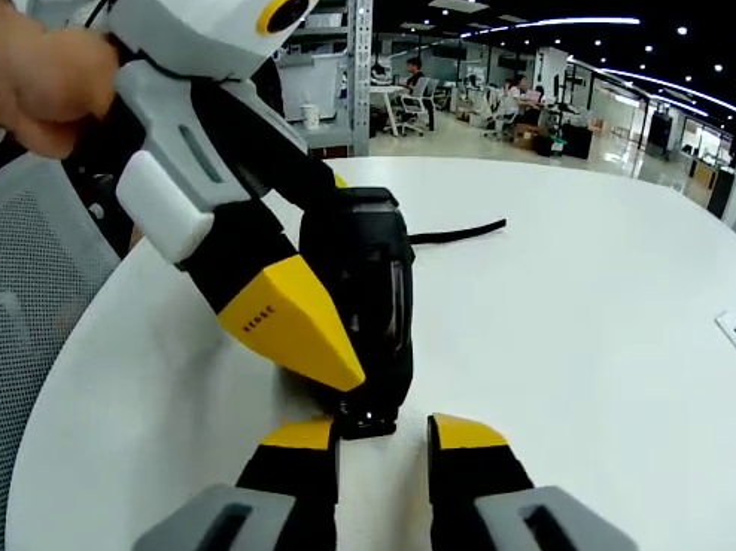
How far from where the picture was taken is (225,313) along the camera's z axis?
8.4cm

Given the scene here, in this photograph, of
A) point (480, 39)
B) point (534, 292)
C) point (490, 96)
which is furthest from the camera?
point (480, 39)

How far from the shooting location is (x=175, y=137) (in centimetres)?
7.4

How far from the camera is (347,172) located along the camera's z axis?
43.0cm

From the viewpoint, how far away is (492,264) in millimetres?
239

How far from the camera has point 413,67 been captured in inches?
174.61

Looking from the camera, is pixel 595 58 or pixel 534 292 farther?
pixel 595 58

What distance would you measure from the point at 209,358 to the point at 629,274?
13.82 inches

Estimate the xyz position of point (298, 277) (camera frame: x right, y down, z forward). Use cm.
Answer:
(-2.1, 0.1, 9.2)

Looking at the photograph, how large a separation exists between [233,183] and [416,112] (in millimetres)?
4341

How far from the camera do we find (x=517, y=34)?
4262mm

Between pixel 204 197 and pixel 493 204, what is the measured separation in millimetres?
332

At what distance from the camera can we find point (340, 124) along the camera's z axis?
1025mm

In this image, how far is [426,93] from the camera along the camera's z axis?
3.785 meters

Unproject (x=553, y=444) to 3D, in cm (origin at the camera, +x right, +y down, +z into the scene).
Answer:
(8.7, 8.2, 11.5)

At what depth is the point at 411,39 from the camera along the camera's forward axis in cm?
474.8

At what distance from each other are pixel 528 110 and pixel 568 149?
0.847m

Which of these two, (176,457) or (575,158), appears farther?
(575,158)

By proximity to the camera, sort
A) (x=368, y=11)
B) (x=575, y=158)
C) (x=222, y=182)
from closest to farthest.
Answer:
(x=222, y=182) → (x=368, y=11) → (x=575, y=158)

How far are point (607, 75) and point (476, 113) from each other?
308.7 centimetres

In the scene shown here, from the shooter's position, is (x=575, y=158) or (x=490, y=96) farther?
(x=490, y=96)

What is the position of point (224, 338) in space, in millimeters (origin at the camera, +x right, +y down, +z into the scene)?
(-89, 39, 177)

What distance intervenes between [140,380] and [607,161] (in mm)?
5402
